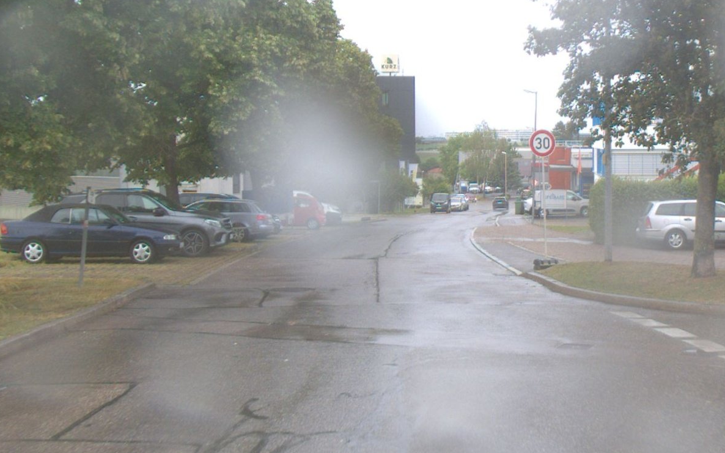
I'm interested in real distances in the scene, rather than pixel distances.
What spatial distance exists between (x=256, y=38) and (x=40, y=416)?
22.1 metres

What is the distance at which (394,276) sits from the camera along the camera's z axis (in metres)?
19.8

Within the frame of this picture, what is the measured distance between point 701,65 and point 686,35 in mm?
596

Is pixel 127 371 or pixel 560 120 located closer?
pixel 127 371

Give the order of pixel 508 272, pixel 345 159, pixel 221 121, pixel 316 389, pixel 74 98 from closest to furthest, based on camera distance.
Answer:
pixel 316 389 → pixel 74 98 → pixel 508 272 → pixel 221 121 → pixel 345 159

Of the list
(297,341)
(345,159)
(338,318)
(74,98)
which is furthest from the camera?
(345,159)

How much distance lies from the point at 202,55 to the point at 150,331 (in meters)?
16.5

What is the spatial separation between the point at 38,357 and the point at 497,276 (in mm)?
12042

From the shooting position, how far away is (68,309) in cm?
1359

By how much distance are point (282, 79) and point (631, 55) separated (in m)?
14.2

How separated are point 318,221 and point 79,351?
125ft

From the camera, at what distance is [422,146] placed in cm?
2212

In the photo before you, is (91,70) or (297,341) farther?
(91,70)

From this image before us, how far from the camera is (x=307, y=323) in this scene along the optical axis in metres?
12.1

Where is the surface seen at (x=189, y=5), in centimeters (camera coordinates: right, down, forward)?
(-232, -285, 1352)

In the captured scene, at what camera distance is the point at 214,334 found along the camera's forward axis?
11157 mm

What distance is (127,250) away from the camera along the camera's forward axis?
79.6 feet

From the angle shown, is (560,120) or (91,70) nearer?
(91,70)

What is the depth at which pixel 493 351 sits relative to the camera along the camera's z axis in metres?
9.24

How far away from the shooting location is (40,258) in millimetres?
24316

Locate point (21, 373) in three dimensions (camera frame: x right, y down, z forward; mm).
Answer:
(-2822, 1159, 8587)

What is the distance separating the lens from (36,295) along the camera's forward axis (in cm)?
1530

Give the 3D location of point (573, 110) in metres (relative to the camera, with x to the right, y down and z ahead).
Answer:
(3.88, -2.03, 17.82)
